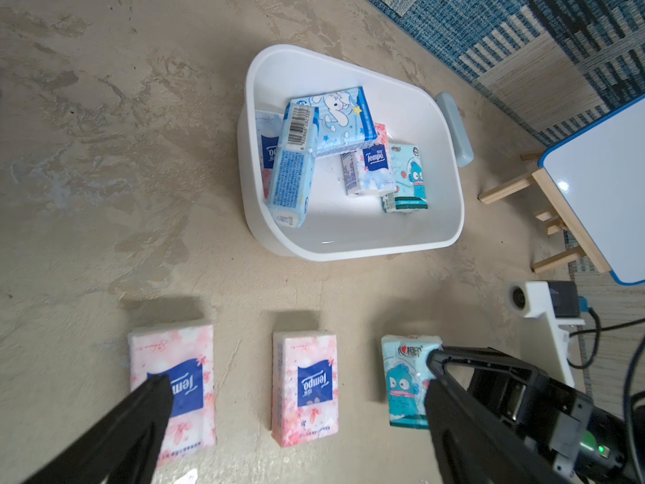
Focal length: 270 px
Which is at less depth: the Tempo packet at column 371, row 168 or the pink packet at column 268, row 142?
The pink packet.
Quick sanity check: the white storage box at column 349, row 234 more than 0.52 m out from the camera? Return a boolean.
False
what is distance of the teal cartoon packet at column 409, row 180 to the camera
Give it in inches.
12.5 in.
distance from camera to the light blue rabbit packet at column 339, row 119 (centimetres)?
25.7 cm.
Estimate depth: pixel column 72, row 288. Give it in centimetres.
16.3 cm.
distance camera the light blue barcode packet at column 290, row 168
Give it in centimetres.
17.9 cm.
